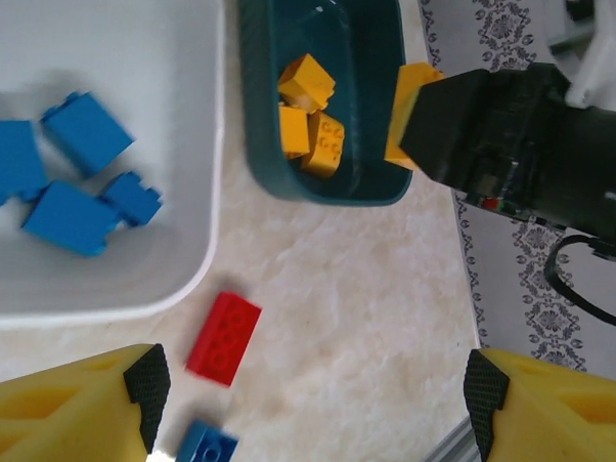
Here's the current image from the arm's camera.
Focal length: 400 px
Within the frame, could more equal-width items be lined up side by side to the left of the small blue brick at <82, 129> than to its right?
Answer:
no
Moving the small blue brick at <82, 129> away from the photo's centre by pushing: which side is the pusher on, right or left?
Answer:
right
